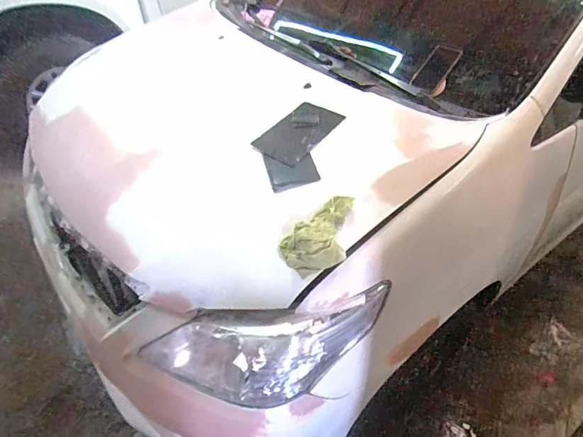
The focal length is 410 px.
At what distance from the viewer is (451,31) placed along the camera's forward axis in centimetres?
120.7

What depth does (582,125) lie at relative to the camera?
1172mm

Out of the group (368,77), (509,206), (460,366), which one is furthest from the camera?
(460,366)

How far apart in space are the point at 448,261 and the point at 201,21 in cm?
141.7

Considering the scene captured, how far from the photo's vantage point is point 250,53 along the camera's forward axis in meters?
1.454

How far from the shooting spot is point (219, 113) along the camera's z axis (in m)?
1.190

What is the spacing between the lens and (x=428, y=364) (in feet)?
5.235

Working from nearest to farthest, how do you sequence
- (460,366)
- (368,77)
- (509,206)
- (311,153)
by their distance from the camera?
1. (311,153)
2. (509,206)
3. (368,77)
4. (460,366)

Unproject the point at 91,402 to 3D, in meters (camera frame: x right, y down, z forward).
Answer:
(-0.733, 0.679, 1.583)

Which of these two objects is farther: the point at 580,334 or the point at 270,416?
the point at 580,334

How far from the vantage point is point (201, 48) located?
1590mm

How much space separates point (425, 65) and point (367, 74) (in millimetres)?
173

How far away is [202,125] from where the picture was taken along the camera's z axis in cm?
115.6

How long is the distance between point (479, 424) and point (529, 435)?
0.666 ft

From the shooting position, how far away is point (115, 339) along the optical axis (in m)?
1.026

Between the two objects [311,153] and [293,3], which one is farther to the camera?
[293,3]

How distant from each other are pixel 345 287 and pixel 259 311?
184 mm

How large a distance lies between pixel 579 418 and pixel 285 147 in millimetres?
1637

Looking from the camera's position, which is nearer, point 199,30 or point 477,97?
point 477,97

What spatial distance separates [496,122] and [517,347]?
53.54 inches

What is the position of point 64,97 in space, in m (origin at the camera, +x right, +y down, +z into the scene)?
(-0.753, -0.403, 1.436)

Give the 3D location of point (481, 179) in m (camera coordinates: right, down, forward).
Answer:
(0.490, -0.101, 1.025)

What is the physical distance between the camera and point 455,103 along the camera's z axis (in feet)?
3.665
